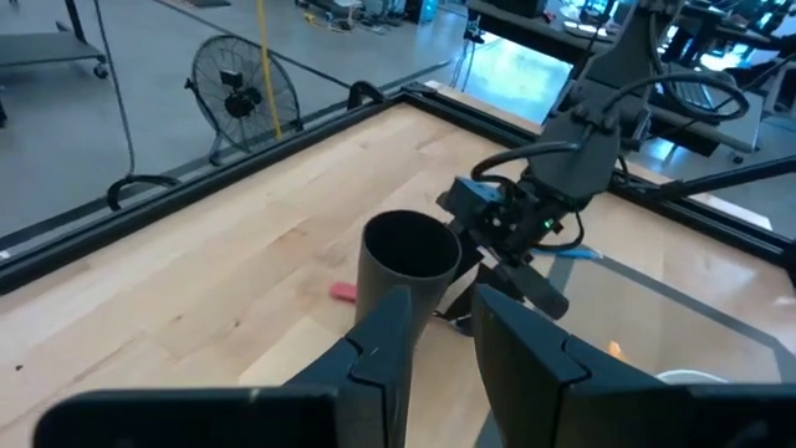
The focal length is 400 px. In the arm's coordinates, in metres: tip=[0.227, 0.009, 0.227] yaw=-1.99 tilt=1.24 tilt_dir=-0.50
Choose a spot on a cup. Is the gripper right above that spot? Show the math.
Cup: pixel (408, 254)
Spot straight below the gripper: below the image
Offset right in the image ≈ 0.034 m
Offset up in the image ≈ 0.185 m
Image right, in the arm's axes = (cos(yaw), sin(yaw)) = (cos(-1.99), sin(-1.99)) = (-0.407, -0.913)
Image up, in the arm's axes = (-sin(yaw), cos(yaw)) = (0.913, -0.407)
Move = offset right * image right + offset up * image up = 0.034 * (-0.407, -0.913) + 0.185 * (0.913, -0.407) = (0.155, -0.106) m
New position = tip + move = (0.227, 0.009) + (0.155, -0.106) = (0.382, -0.097) m
Distance to move = sqrt(0.155^2 + (-0.106)^2) = 0.188 m
Lined up (within 0.02 m)? 0.188 >= 0.02, so no
